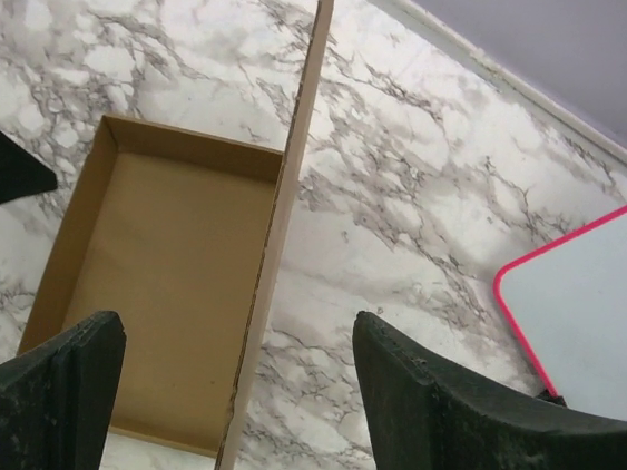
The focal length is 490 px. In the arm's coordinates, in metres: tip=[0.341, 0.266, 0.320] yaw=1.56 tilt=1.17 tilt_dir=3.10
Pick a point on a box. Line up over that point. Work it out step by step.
Box: at (166, 251)
Where the gripper would land: (231, 376)
Offset right in the picture ≈ -0.062 m
Offset up in the picture ≈ 0.117 m
Picture right, in the arm's axes = (cos(yaw), sin(yaw)) = (cos(1.56), sin(1.56)) = (0.011, 1.000)
Picture up, in the arm's axes = (-sin(yaw), cos(yaw)) = (-1.000, 0.011)
Move = offset right · picture right + offset up · picture up = -0.062 · (0.011, 1.000) + 0.117 · (-1.000, 0.011) = (-0.118, -0.061) m
Target = tip + move = (0.341, 0.266) + (-0.118, -0.061) = (0.223, 0.205) m
Length of the move = √((-0.118)² + (-0.061)²) = 0.133 m
Lined up already (within 0.02 m)? 0.133 ≥ 0.02, so no
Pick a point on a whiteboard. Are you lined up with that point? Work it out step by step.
Whiteboard: at (609, 300)
Where the gripper would land: (231, 376)
Offset right in the picture ≈ 0.308 m
Offset up in the picture ≈ 0.053 m
Picture right, in the arm's axes = (cos(yaw), sin(yaw)) = (cos(1.56), sin(1.56)) = (0.011, 1.000)
Picture up, in the arm's axes = (-sin(yaw), cos(yaw)) = (-1.000, 0.011)
Move = offset right · picture right + offset up · picture up = 0.308 · (0.011, 1.000) + 0.053 · (-1.000, 0.011) = (-0.050, 0.309) m
Target = tip + move = (0.341, 0.266) + (-0.050, 0.309) = (0.291, 0.575) m
Length of the move = √((-0.050)² + 0.309²) = 0.313 m
Lined up (within 0.02 m)? 0.313 ≥ 0.02, so no
